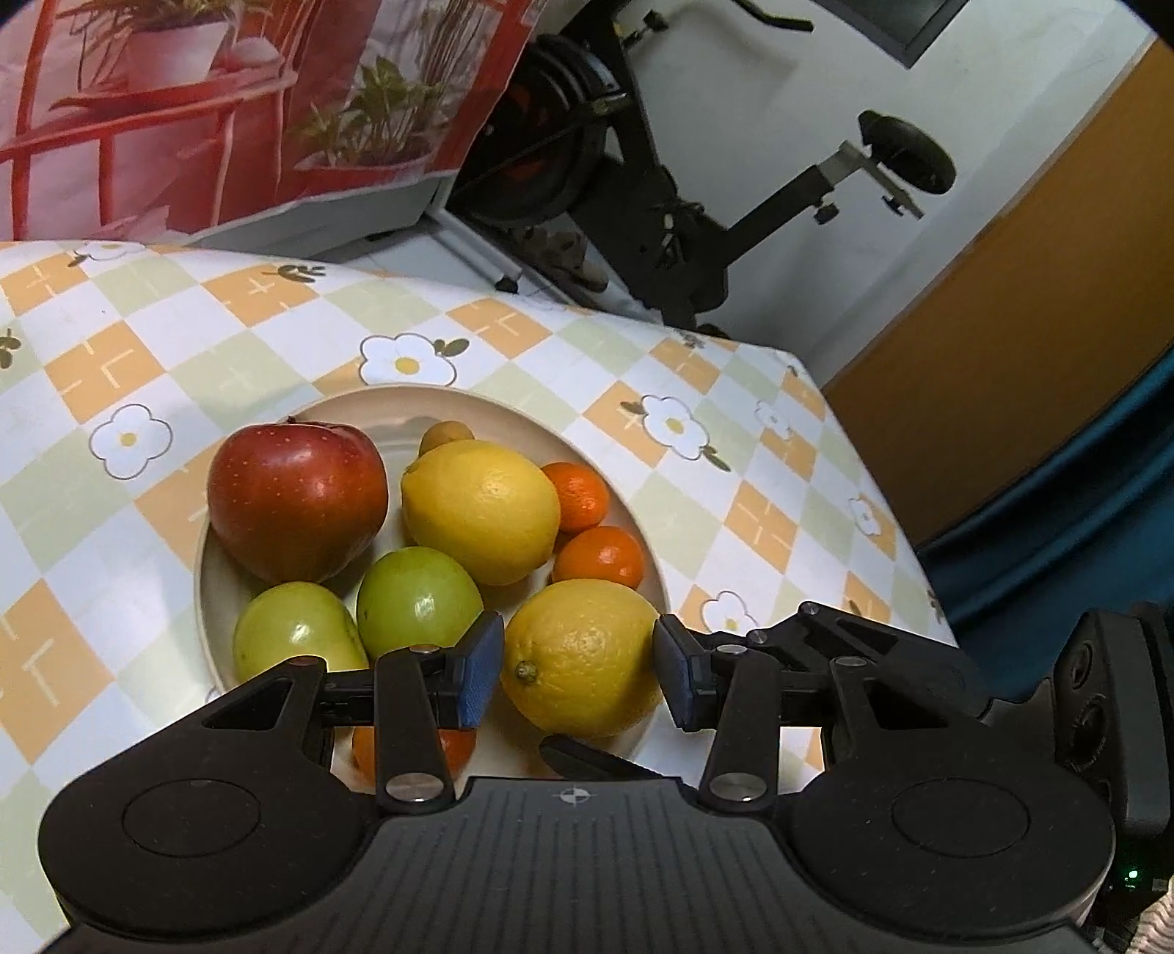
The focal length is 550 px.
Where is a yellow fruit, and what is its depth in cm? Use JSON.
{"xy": [577, 671], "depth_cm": 14.6}
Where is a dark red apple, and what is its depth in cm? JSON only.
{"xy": [295, 494], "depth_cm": 15.7}
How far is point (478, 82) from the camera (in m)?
0.844
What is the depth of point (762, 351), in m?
0.535
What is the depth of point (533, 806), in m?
0.058
